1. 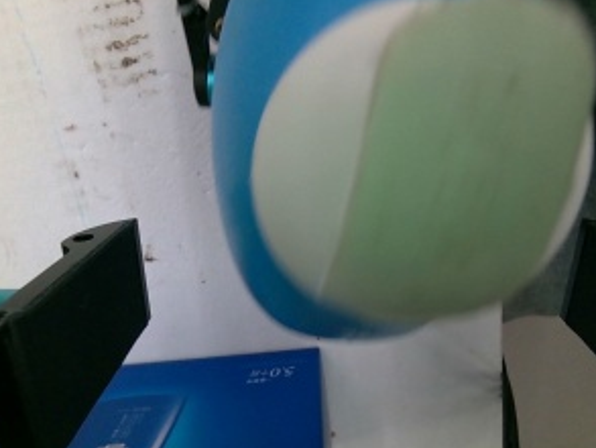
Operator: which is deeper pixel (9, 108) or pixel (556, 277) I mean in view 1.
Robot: The more distant is pixel (556, 277).
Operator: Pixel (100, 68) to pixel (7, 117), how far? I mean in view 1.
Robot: Straight line: 7 cm.
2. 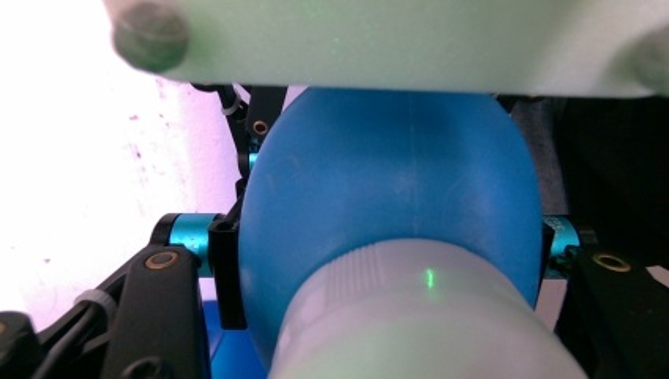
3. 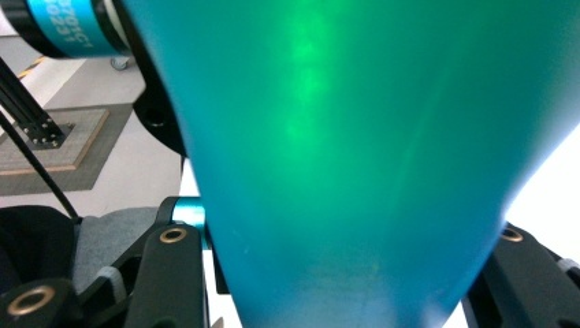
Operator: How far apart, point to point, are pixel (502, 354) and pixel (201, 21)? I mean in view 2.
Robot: Just about 6 cm.
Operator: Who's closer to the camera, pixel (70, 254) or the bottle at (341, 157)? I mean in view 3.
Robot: I'd say the bottle at (341, 157).
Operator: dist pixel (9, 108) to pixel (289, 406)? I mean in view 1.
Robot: Approximately 27 cm.
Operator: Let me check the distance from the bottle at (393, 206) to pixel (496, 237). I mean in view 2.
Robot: ~2 cm
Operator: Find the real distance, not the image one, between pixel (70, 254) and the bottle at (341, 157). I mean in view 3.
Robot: Roughly 39 cm.
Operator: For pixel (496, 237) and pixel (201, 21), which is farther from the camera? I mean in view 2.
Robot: Probably pixel (496, 237).
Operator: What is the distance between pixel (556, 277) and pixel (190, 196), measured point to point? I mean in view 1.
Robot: About 32 cm, straight-line.
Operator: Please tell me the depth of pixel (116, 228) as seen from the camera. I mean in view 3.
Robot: Maybe 37 cm.
